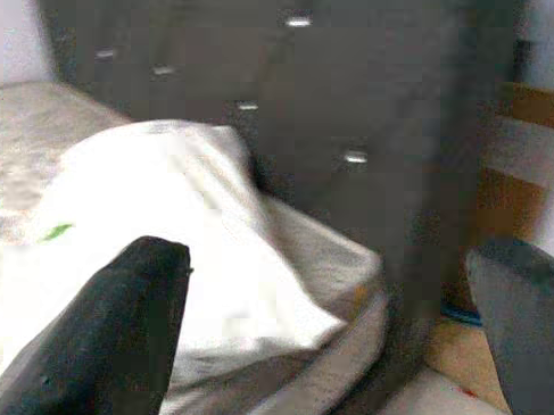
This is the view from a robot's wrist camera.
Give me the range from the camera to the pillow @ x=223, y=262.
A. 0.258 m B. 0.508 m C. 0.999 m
B.
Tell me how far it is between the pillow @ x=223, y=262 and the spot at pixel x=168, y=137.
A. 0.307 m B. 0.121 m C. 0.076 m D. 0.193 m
A.
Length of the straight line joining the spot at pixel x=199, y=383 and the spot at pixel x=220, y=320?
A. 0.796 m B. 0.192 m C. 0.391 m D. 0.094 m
D.
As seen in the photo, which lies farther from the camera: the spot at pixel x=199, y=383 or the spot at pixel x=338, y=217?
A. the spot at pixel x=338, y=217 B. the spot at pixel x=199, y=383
A.
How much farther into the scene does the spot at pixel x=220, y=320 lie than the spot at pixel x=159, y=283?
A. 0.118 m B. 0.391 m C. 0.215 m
B.
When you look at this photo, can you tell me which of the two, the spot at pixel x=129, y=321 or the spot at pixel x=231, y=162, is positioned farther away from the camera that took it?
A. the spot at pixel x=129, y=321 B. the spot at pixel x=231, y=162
B.
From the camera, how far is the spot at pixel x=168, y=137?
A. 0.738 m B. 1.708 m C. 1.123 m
A.
